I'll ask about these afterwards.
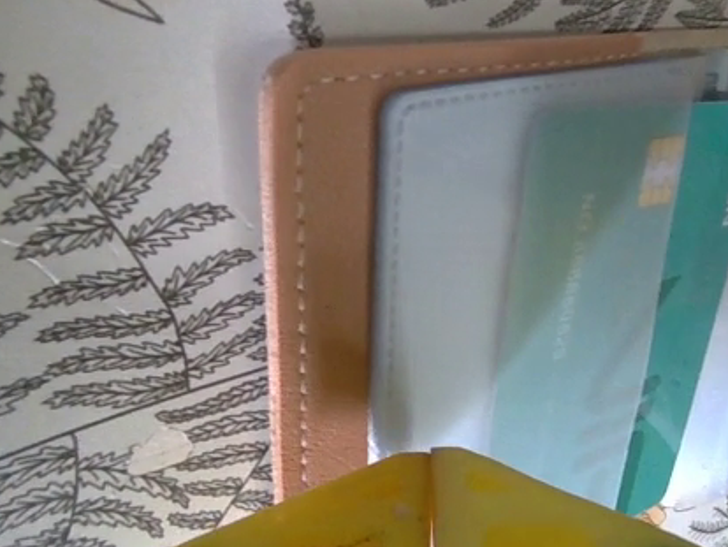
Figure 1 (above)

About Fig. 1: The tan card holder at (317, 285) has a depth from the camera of 8 centimetres.
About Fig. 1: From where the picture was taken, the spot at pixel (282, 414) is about 9 centimetres away.
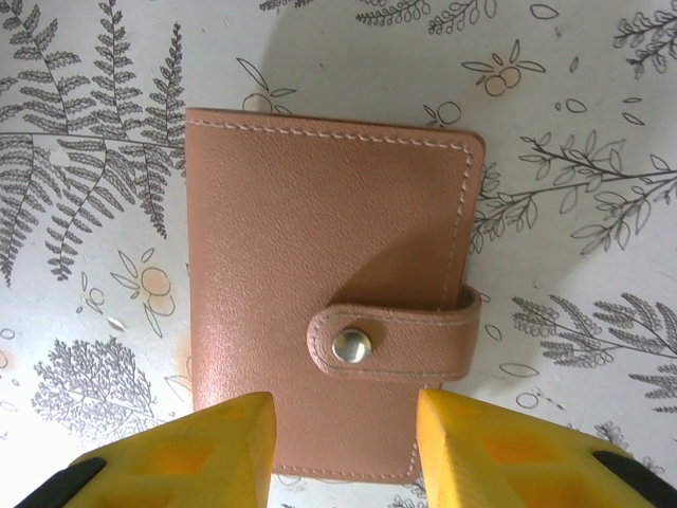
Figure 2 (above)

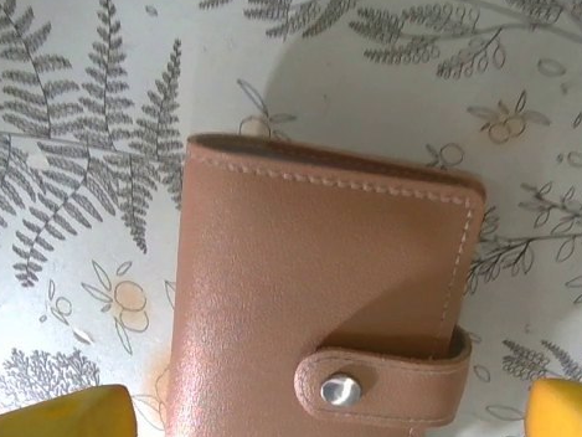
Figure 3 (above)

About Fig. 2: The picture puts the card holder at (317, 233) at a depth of 10 centimetres.
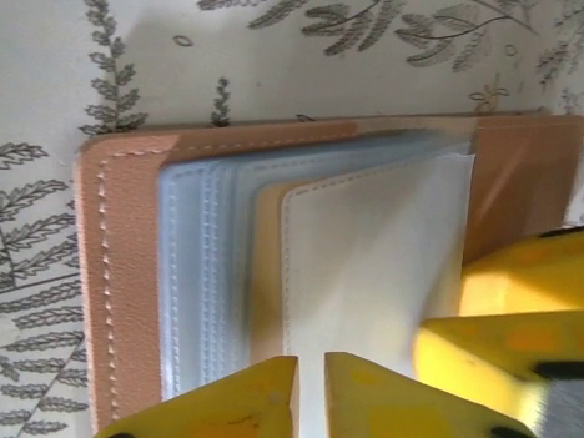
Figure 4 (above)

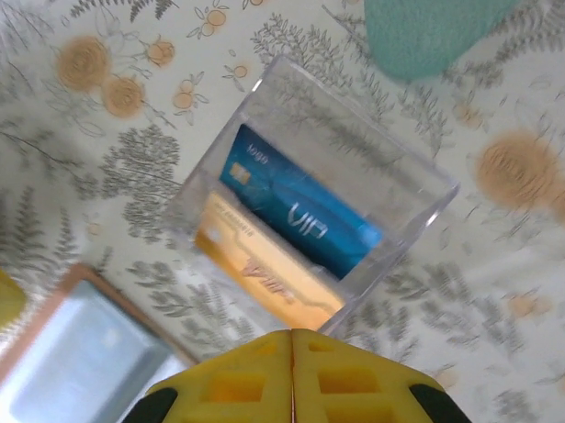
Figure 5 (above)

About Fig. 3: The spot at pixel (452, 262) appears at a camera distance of 11 centimetres.
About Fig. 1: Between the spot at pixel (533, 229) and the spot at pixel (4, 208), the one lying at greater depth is the spot at pixel (533, 229).
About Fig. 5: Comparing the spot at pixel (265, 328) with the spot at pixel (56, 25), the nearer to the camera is the spot at pixel (265, 328).
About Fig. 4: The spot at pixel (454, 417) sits 7 centimetres from the camera.
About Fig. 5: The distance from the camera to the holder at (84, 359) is 21 centimetres.
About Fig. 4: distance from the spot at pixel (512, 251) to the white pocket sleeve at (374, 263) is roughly 5 centimetres
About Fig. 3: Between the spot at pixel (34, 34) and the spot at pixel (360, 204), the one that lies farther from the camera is the spot at pixel (34, 34).
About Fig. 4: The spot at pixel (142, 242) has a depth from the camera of 8 centimetres.
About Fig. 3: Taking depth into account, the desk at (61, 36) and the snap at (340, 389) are 12 centimetres apart.
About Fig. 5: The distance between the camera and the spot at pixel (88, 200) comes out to 24 centimetres.
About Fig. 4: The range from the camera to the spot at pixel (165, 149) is 8 centimetres.
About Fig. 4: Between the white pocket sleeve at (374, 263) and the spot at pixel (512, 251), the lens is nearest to the white pocket sleeve at (374, 263).
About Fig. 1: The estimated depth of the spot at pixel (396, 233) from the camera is 8 centimetres.
